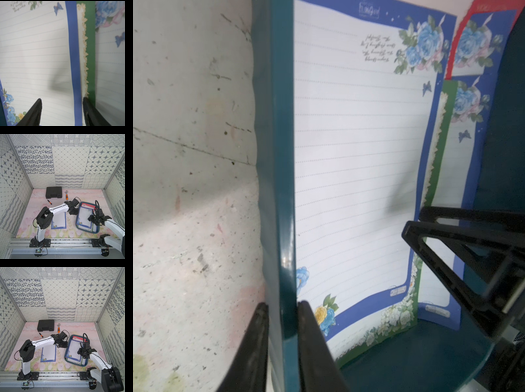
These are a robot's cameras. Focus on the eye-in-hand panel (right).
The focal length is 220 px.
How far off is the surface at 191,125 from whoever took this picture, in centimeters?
~11.1 centimeters
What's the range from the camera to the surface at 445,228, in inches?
~7.1 inches
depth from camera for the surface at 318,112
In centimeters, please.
~14.6 centimeters
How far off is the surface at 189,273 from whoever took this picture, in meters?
~0.127 meters
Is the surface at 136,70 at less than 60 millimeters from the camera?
no
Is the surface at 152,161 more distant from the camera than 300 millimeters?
no
